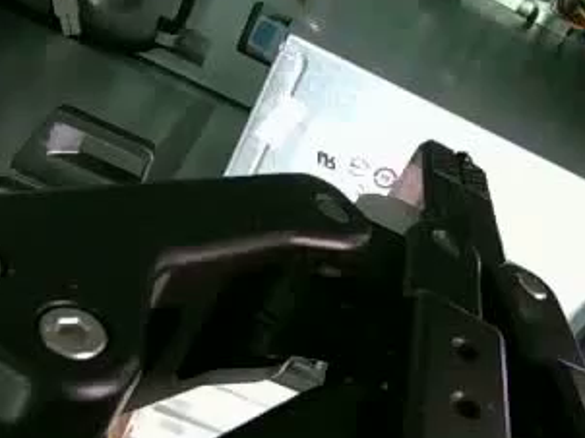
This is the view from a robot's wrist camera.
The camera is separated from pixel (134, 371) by 7.6 cm.
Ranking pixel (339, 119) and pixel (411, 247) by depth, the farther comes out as pixel (339, 119).
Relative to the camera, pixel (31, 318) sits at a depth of 7.4 cm.
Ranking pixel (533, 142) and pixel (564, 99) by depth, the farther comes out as pixel (564, 99).
